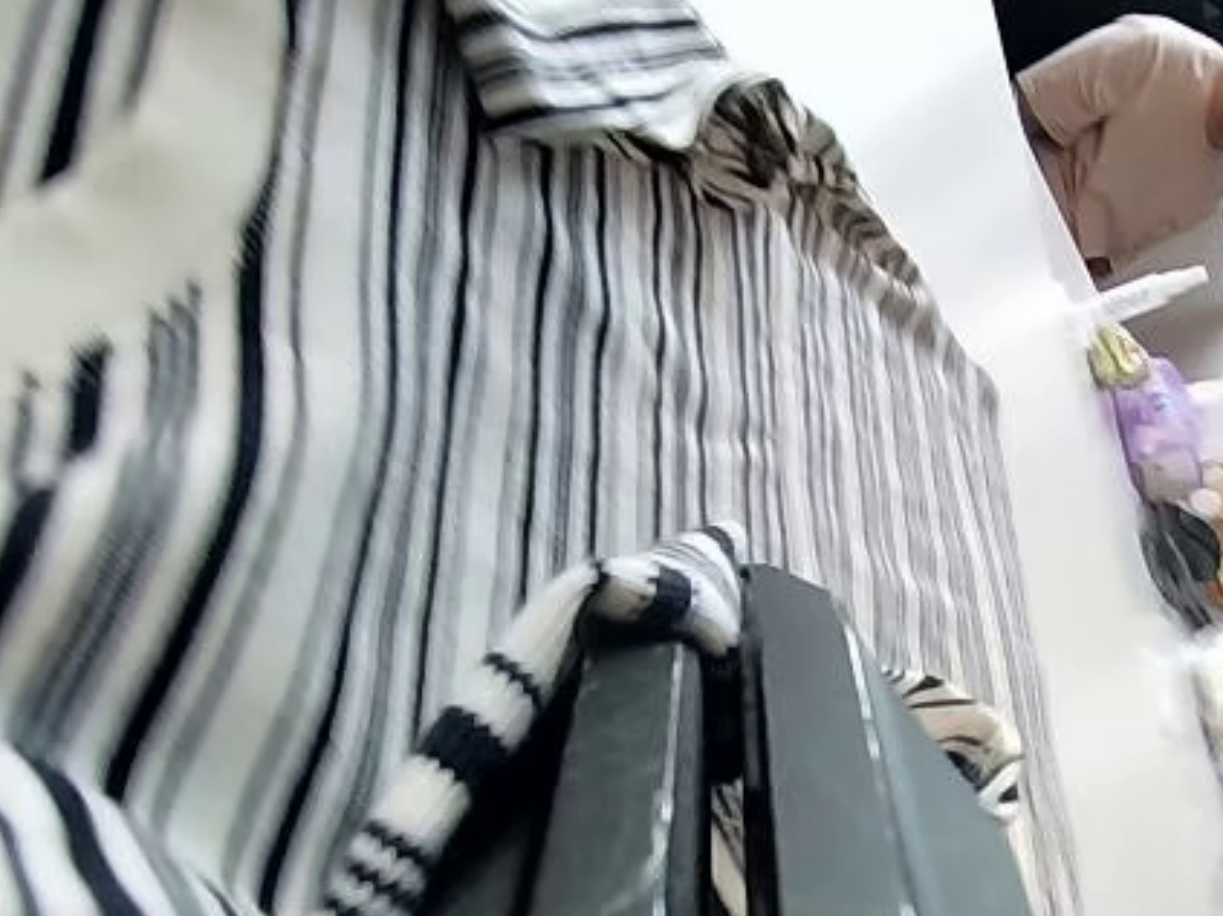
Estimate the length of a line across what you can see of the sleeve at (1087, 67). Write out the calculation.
Actual span ≈ 13.7 cm
Edges: (1072, 41), (1112, 108)
Span in pixels = √((1112 − 1072)² + (108 − 41)²) = 78 px
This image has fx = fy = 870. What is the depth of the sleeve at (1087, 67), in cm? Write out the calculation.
Distance = focal length × actual span / span in pixels = 870 × 13.7 / 78 = 152.8 cm
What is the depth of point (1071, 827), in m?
0.38
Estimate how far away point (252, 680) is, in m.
0.11
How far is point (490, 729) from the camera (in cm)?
7.0
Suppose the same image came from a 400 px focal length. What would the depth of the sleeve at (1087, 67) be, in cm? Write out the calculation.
Distance = focal length × actual span / span in pixels = 400 × 13.7 / 78 = 70.3 cm
